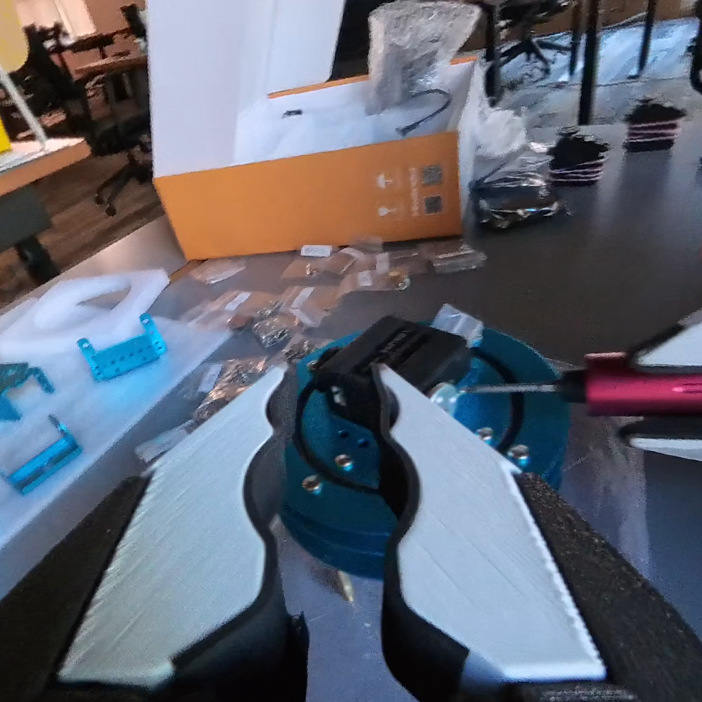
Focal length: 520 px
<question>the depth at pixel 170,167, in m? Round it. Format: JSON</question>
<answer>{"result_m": 0.52}</answer>
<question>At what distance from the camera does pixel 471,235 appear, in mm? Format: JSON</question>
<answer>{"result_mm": 487}</answer>
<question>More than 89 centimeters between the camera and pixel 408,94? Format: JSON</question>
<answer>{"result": false}</answer>
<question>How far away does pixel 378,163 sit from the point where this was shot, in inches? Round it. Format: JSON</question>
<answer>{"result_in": 18}</answer>
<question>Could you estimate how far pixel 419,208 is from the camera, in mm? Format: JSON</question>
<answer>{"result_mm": 482}</answer>
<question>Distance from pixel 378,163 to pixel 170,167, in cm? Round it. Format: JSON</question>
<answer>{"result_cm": 20}</answer>
